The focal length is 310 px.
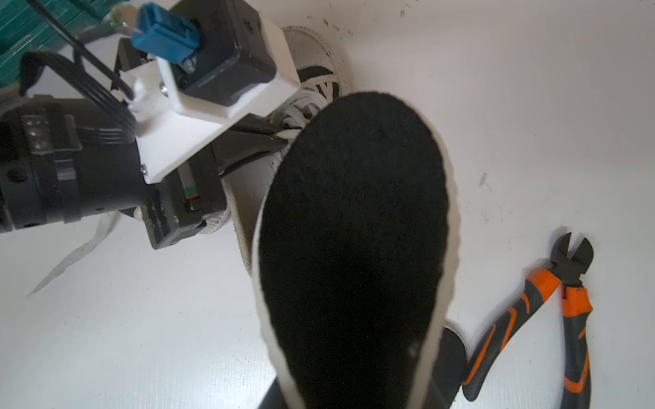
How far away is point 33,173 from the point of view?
160 millimetres

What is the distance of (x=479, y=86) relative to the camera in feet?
0.99

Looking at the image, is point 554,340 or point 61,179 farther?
point 554,340

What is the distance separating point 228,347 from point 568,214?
34.2 centimetres

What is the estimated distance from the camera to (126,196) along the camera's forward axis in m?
0.18

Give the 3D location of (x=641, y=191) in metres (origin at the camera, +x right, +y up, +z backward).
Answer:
(0.280, 0.010, -0.265)

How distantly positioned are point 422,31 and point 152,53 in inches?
11.04

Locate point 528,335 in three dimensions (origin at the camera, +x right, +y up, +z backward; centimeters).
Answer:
(17.5, -10.6, -26.5)

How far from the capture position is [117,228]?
1.192 ft

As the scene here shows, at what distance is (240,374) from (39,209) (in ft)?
0.73

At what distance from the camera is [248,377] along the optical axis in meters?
0.31

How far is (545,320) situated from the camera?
0.868ft

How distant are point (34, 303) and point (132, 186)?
12.26 inches

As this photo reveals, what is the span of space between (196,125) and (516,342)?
0.969ft

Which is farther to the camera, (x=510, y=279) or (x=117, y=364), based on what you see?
(x=117, y=364)

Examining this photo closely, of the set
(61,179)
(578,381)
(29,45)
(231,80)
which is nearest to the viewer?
(231,80)

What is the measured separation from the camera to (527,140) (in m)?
0.29

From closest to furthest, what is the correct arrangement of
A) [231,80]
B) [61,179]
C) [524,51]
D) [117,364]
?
1. [231,80]
2. [61,179]
3. [524,51]
4. [117,364]

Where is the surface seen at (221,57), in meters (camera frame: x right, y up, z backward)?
(-0.045, 0.060, -0.137)

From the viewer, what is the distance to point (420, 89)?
31.4 centimetres

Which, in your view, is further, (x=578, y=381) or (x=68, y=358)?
(x=68, y=358)

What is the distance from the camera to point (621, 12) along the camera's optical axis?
0.944 ft

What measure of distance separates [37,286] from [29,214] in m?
0.29
